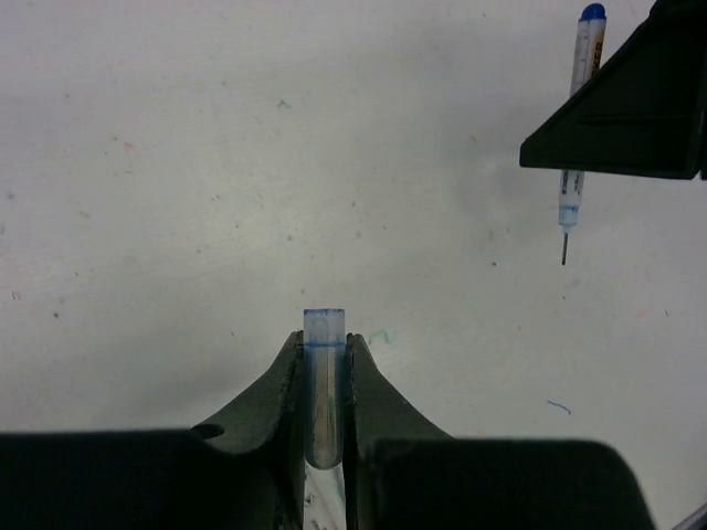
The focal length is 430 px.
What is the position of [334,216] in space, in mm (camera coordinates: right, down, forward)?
(-15, -30, 251)

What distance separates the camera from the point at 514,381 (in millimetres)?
292

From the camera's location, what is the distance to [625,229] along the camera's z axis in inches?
13.35

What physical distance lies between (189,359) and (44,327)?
66mm

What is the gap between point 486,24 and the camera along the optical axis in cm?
29.9

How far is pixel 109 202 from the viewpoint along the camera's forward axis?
0.687ft

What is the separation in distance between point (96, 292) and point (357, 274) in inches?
5.30

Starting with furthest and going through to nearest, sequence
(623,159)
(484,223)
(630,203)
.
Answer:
(630,203), (484,223), (623,159)

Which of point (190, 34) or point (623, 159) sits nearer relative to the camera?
point (623, 159)

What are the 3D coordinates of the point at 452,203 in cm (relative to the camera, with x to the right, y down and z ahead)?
(6.0, -4.2, 28.1)

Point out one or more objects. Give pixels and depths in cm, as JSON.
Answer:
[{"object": "pulled-off cap", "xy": [323, 325], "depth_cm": 12.1}]

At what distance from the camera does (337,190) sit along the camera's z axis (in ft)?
0.83

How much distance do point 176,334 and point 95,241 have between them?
0.193 ft

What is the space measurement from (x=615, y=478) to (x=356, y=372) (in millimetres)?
79

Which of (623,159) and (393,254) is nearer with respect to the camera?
(623,159)

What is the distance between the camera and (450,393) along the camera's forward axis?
274 mm

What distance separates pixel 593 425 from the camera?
0.32m

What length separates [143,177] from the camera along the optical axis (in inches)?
8.48
